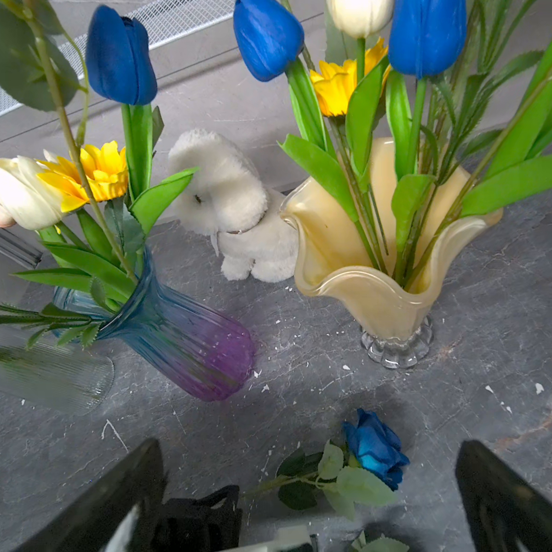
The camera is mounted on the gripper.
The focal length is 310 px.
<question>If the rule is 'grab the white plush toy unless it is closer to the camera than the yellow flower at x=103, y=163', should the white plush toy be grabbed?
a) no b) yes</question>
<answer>b)</answer>
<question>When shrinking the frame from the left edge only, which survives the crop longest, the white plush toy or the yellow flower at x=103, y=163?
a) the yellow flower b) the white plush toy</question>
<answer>b)</answer>
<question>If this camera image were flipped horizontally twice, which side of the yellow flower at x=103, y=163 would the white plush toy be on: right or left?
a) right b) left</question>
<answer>a)</answer>
